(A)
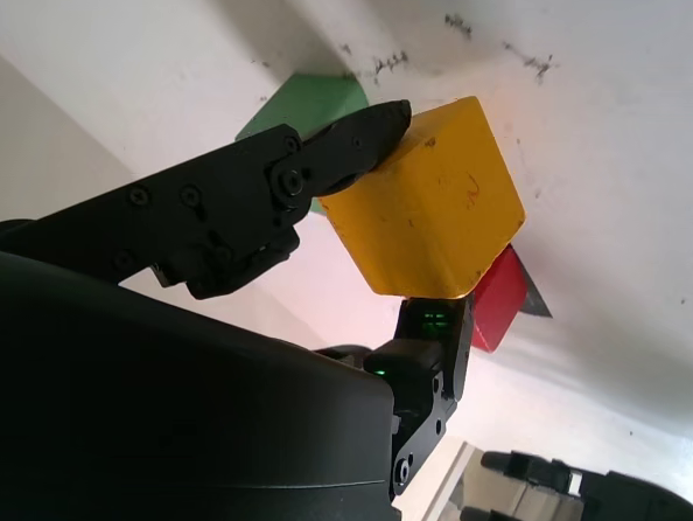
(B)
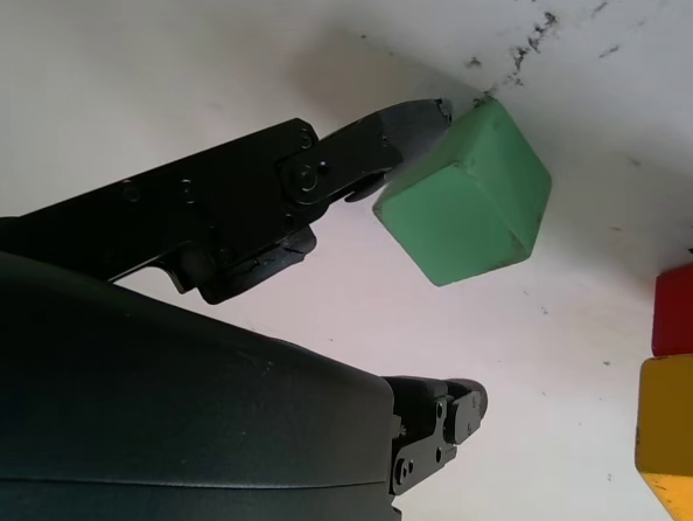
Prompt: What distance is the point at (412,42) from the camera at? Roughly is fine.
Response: 19 cm.

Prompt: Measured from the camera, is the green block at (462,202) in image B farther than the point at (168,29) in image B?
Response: No.

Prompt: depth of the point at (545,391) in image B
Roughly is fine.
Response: 29 cm.

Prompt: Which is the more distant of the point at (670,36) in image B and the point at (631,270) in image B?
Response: The point at (631,270) in image B.

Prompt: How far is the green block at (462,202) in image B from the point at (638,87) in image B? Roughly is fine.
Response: 7 cm.

